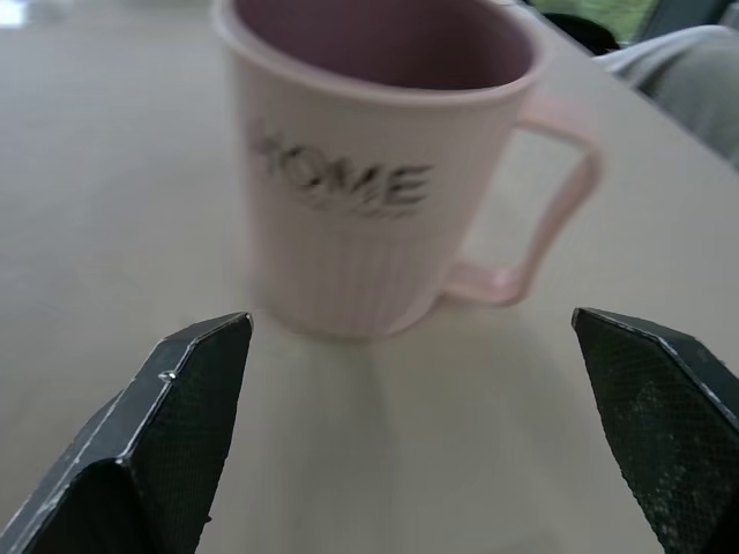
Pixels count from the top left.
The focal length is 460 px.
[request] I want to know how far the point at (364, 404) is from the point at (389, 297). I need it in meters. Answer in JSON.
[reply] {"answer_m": 0.037}
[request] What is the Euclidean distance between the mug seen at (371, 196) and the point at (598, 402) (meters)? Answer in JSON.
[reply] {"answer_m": 0.067}
